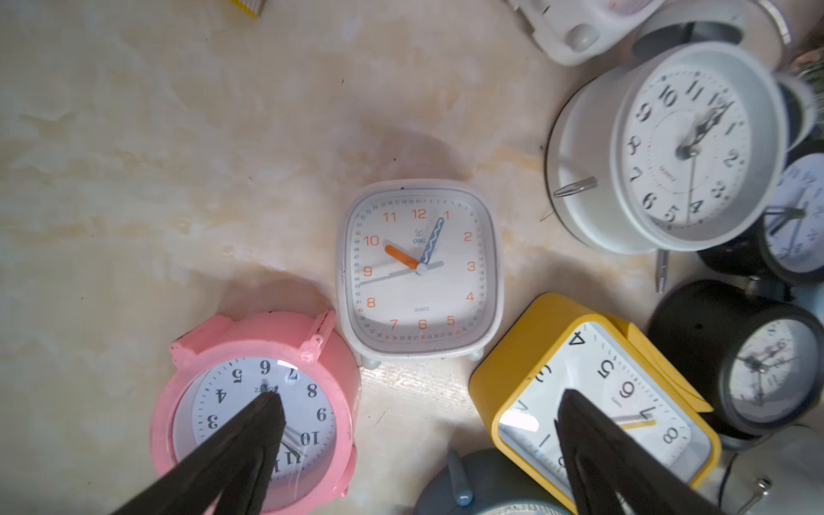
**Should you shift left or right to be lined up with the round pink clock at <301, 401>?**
Easy: left.

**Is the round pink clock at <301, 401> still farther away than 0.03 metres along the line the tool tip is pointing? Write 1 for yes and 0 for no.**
1

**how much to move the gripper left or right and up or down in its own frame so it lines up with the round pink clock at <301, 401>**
Move 0.065 metres left and 0.059 metres down.

